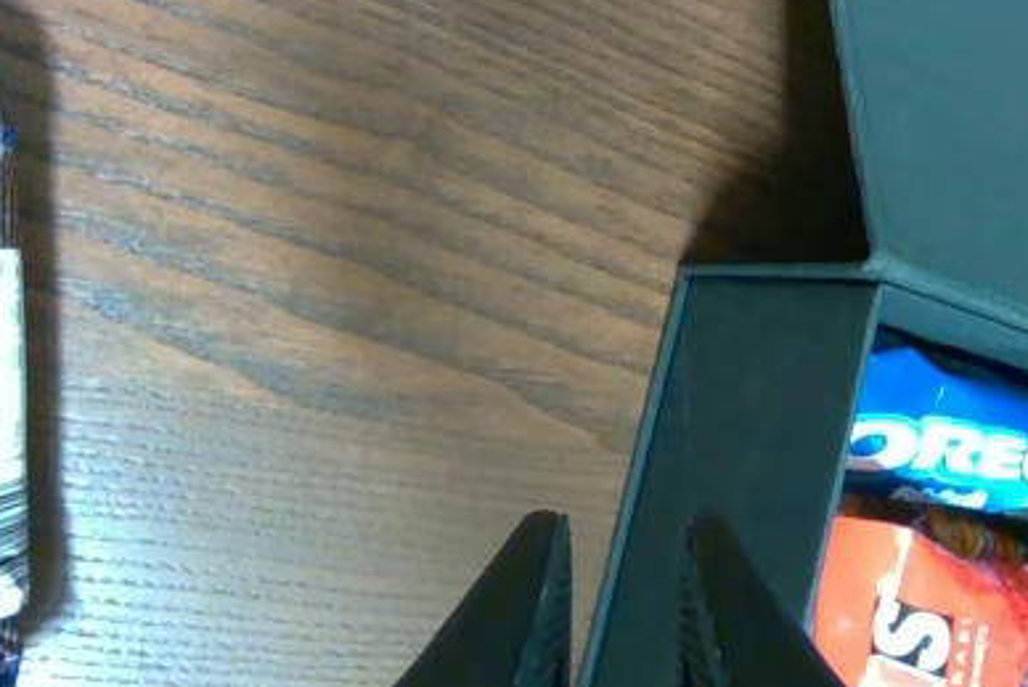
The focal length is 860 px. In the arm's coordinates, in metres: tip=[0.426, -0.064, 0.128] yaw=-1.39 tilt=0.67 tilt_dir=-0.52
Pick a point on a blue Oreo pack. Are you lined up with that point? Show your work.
Blue Oreo pack: pixel (973, 444)
Spot straight below the gripper: (362, 402)
Gap right in the image ≈ 0.162 m
Gap up in the image ≈ -0.014 m
Image right, in the arm's axes = (cos(yaw), sin(yaw)) = (cos(-1.39), sin(-1.39)) = (0.180, -0.984)
Image up, in the arm's axes = (-sin(yaw), cos(yaw)) = (0.984, 0.180)
Move = gap right × image right + gap up × image up = 0.162 × (0.180, -0.984) + (-0.014) × (0.984, 0.180) = (0.015, -0.162) m
Goal = tip + move = (0.426, -0.064) + (0.015, -0.162) = (0.441, -0.226) m
Length of the move = √(0.015² + (-0.162)²) = 0.163 m
Lined up (within 0.02 m)? 0.163 ≥ 0.02, so no
